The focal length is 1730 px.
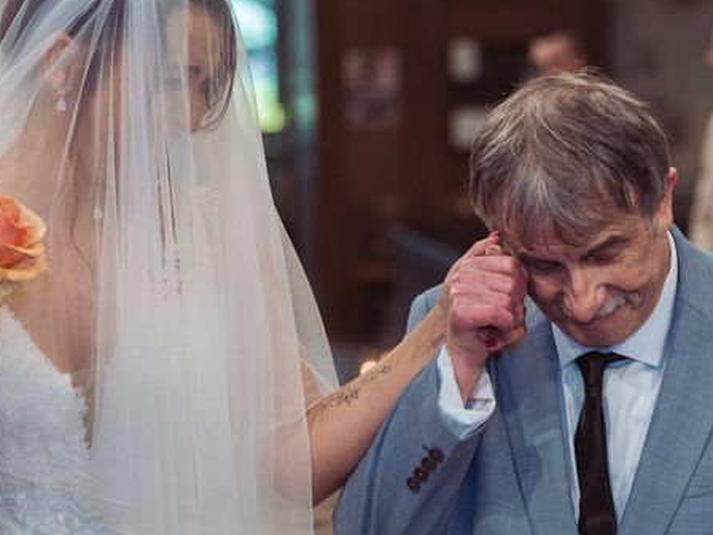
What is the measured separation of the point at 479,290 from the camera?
2.37 metres

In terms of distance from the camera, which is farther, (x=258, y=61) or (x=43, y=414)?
(x=258, y=61)

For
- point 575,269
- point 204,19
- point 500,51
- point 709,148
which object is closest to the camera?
point 575,269

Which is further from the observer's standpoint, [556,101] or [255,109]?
[255,109]

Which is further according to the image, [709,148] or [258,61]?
[258,61]

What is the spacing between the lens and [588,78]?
7.88 feet

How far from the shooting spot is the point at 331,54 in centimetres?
1158

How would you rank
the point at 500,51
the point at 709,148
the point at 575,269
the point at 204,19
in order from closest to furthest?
the point at 575,269 → the point at 204,19 → the point at 709,148 → the point at 500,51

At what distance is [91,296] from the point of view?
8.75 feet

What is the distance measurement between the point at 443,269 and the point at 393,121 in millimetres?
5494

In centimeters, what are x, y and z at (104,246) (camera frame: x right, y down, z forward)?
(-39, -3, 267)

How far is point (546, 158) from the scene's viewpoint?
2.26 m

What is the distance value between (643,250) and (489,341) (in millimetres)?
264

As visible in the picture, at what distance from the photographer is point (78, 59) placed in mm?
2706

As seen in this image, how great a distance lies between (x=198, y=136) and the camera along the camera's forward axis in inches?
110

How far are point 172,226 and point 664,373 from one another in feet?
2.66

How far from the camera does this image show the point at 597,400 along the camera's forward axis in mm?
2429

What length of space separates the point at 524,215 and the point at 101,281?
0.71m

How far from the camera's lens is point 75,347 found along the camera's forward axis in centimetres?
265

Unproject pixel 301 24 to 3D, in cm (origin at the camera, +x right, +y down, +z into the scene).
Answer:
(-38, -168, 1196)

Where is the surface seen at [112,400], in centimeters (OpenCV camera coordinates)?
(-37, 20, 261)

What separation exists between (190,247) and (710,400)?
85 cm

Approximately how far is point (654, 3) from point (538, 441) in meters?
9.81
